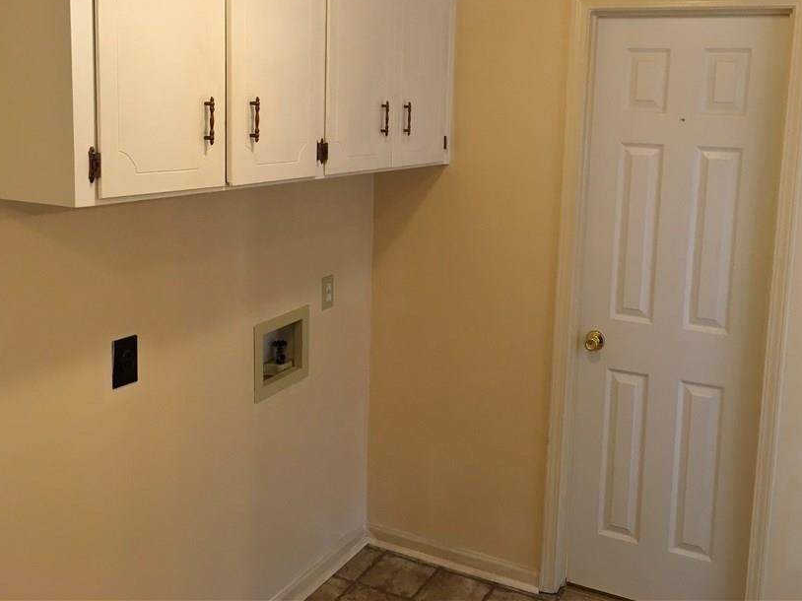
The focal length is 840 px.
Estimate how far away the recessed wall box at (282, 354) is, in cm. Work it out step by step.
Endpoints: (308, 307), (256, 402)
Actual size ~ 35.2 cm
Size in the image = sqrt((308 - 256)**2 + (402 - 307)**2) = 108 px
Distance = focal length * actual size / size in the image = 840 * 35.2 / 108 = 273.8 cm
